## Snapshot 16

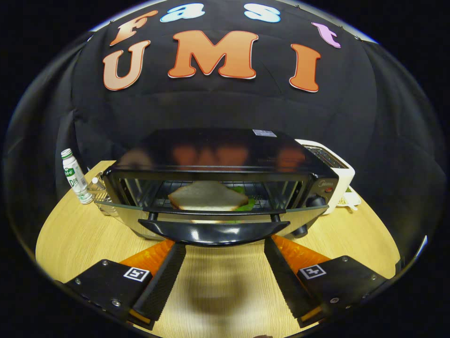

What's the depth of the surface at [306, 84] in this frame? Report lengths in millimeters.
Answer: 503
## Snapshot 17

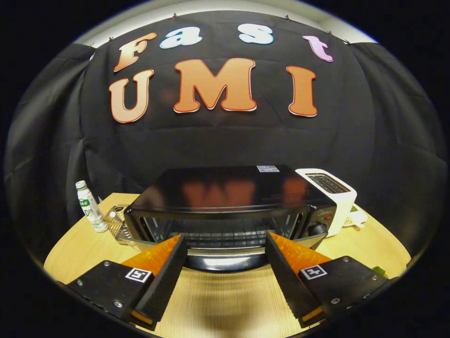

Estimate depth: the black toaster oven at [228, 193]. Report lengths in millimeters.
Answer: 233
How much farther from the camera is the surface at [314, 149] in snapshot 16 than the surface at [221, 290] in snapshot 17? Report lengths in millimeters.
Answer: 169
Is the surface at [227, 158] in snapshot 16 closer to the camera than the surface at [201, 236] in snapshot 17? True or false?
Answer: True
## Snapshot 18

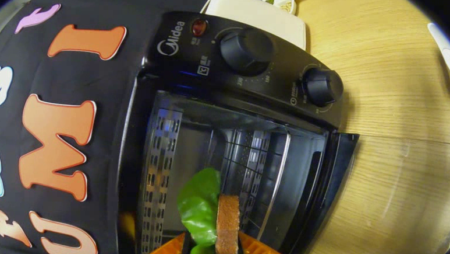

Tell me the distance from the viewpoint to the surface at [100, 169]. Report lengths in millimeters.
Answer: 477
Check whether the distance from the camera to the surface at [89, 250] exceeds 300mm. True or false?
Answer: True
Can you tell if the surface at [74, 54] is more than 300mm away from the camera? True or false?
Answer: True
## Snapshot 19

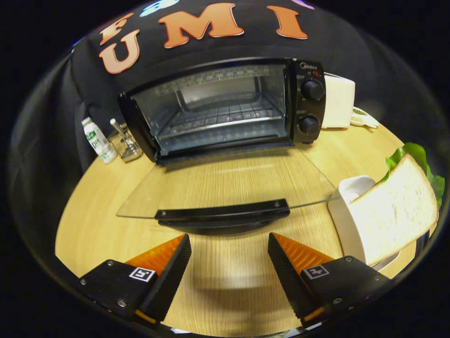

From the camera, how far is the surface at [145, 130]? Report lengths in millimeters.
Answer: 250
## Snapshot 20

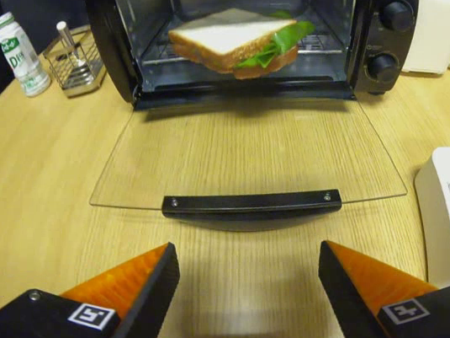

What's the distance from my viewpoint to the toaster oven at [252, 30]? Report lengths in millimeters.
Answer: 242
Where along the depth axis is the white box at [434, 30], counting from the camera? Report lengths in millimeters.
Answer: 254
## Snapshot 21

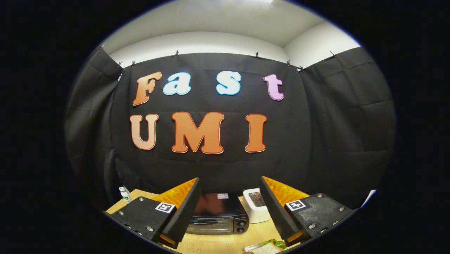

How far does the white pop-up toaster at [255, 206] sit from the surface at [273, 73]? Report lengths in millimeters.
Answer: 1126
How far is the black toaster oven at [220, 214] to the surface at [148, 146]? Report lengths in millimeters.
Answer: 710
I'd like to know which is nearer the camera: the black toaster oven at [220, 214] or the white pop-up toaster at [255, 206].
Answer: black toaster oven
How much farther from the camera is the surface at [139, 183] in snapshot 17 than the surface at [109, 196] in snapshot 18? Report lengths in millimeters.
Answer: 260
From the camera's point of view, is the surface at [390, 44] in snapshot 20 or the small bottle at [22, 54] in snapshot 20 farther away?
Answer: small bottle at [22, 54] in snapshot 20
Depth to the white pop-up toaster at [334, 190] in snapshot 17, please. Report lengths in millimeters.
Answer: 291
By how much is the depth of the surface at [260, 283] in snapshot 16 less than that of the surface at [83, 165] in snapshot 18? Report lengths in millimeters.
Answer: 273
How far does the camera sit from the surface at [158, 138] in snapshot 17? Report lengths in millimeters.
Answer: 643
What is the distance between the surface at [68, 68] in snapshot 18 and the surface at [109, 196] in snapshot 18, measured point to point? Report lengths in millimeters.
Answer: 510
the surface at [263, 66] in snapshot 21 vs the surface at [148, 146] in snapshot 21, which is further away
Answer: surface at [263, 66] in snapshot 21
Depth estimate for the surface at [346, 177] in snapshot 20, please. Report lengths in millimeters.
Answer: 247
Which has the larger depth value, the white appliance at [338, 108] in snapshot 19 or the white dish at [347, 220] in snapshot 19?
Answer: white appliance
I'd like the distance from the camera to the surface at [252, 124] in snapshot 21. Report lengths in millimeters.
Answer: 781
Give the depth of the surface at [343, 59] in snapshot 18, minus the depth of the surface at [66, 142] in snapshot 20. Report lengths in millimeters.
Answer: -116
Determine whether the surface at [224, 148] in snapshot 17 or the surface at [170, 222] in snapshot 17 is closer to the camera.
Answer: surface at [170, 222] in snapshot 17
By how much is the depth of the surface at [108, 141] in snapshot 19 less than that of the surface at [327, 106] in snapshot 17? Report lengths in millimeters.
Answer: 189
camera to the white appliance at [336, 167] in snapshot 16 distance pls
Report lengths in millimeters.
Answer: 276
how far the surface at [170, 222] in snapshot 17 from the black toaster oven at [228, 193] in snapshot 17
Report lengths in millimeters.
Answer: 177
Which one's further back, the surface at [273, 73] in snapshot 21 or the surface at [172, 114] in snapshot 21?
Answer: surface at [273, 73] in snapshot 21
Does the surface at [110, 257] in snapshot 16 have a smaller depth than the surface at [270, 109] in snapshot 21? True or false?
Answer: True
